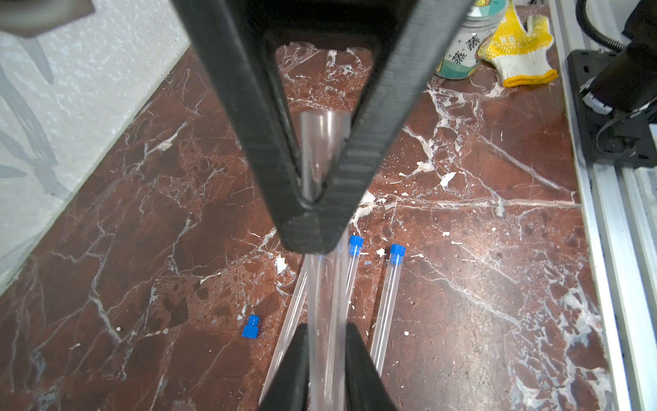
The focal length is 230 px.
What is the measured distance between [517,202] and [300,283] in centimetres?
28.2

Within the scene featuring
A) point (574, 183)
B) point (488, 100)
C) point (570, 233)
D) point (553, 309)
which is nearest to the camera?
point (553, 309)

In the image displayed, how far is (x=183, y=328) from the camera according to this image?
0.880 feet

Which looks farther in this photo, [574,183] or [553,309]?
[574,183]

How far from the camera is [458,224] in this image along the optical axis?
0.283 metres

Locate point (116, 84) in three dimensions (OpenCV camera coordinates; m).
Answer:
(-0.399, -0.211, 0.434)

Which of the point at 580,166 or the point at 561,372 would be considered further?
the point at 580,166

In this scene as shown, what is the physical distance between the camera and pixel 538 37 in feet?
1.263

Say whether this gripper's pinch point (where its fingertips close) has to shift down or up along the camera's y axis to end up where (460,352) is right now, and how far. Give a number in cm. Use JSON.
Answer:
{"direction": "down", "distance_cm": 8.9}

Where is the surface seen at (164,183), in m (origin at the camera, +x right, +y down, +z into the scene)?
(-0.256, -0.029, 0.361)

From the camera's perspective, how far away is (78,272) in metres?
0.313

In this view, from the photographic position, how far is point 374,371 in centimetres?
6.9

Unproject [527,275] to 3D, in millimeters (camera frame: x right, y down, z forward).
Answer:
(218, 74, 252)

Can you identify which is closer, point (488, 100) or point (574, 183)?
point (574, 183)

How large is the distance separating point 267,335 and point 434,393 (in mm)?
175

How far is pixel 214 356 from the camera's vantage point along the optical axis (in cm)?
25.2

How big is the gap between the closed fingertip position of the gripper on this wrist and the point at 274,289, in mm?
195

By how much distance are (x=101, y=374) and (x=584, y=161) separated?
2.073 ft

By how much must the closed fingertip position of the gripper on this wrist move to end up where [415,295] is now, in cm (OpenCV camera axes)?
(9.7, 4.5, 16.1)

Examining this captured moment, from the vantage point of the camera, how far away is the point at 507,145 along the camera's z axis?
321 millimetres

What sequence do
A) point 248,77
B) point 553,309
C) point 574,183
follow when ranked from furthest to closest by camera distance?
point 574,183 > point 553,309 > point 248,77

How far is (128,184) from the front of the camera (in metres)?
0.368

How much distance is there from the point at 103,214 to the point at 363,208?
39.1cm

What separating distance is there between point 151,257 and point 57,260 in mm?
146

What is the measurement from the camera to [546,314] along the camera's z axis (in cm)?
23.5

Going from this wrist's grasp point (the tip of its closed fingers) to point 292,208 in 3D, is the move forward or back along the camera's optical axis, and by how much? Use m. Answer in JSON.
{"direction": "back", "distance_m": 0.034}

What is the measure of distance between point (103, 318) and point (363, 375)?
1.211 ft
